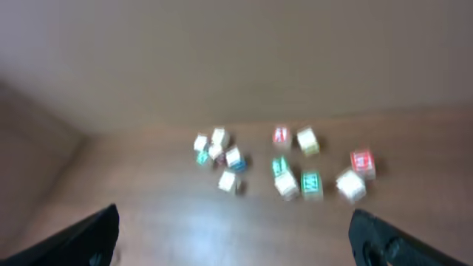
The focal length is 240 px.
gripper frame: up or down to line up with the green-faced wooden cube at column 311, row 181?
Down.
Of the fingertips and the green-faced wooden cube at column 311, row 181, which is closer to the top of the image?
The green-faced wooden cube at column 311, row 181.
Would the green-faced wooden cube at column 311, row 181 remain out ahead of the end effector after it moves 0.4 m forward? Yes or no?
No.
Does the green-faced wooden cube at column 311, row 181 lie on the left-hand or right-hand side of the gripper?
right
